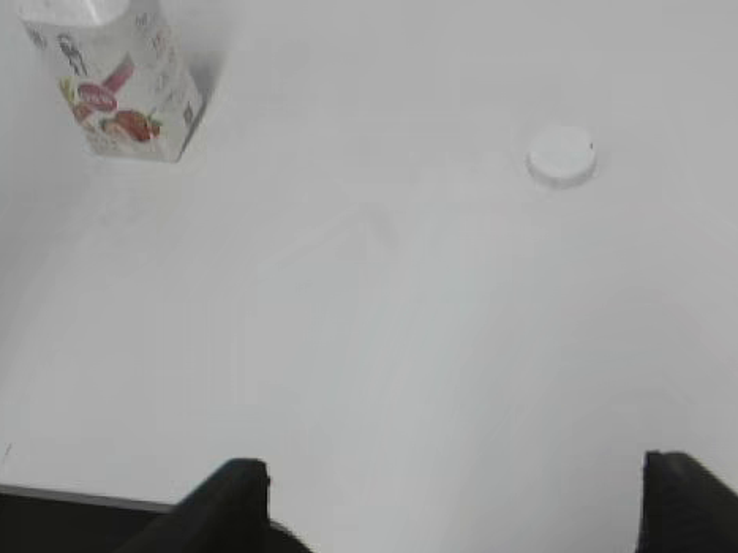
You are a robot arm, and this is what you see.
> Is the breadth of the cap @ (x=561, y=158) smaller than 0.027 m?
no
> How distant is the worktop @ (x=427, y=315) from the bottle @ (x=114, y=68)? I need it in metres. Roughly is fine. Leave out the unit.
0.21
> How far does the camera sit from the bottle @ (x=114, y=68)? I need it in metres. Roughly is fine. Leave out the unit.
0.41
